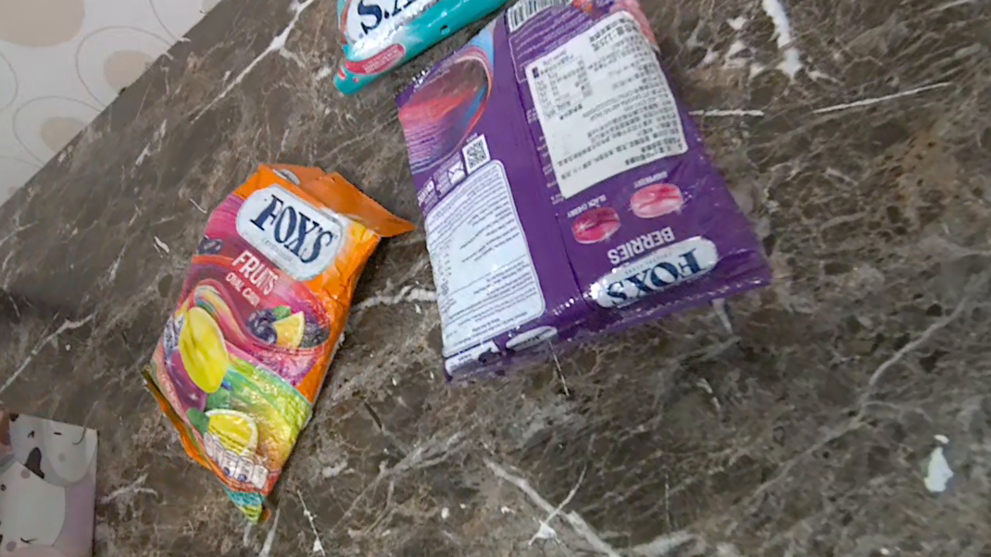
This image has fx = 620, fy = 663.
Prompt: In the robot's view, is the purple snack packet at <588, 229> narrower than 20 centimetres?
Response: Yes

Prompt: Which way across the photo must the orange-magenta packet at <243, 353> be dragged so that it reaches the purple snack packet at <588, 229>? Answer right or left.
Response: right

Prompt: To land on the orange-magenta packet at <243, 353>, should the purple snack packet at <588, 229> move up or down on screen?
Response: down

